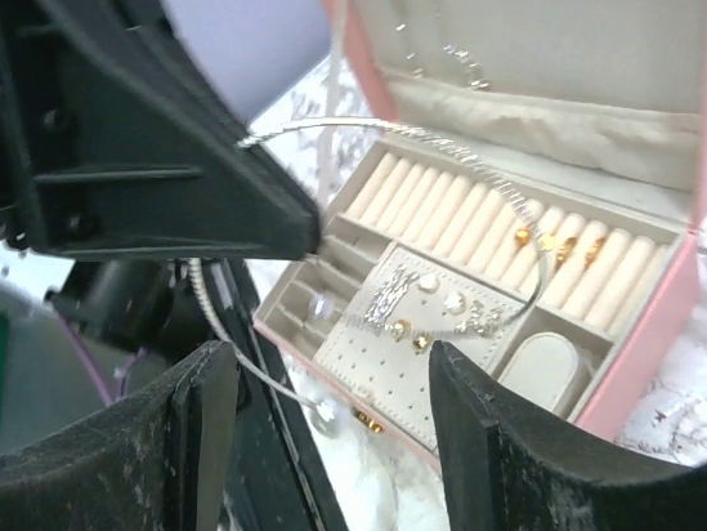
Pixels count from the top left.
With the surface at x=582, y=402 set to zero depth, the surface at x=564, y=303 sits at 46 millimetres.
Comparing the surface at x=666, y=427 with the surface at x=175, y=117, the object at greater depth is the surface at x=666, y=427.
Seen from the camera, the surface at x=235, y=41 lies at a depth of 658 millimetres.
